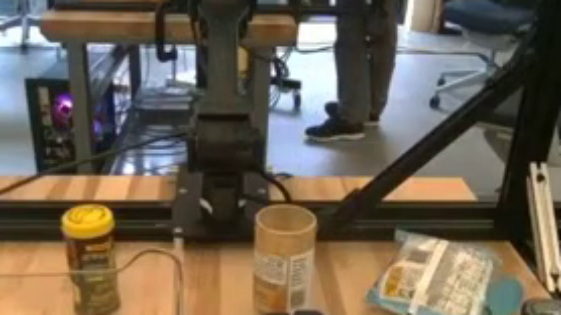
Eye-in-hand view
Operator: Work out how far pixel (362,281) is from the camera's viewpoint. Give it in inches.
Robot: 28.8 inches.
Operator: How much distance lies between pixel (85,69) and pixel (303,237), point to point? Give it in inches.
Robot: 65.1 inches.
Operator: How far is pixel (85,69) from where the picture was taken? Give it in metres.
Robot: 2.092 metres.
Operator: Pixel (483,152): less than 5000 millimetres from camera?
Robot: Yes.
